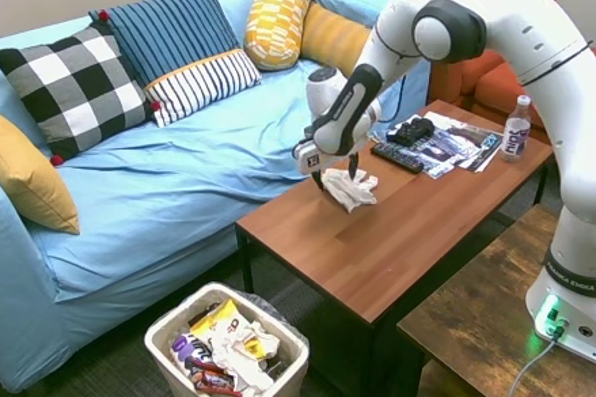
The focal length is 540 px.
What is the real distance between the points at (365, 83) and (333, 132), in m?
0.146
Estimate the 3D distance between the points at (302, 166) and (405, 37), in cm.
47.6
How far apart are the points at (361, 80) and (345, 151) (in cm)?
18.2
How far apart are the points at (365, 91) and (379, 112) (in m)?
0.177
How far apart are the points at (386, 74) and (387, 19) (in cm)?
10.1
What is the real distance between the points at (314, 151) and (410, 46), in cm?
42.9
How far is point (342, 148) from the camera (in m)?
1.130
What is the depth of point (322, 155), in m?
1.320
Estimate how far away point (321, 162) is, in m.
1.330
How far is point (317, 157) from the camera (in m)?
1.315
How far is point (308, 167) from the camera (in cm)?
131.9
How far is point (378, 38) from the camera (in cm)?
98.9
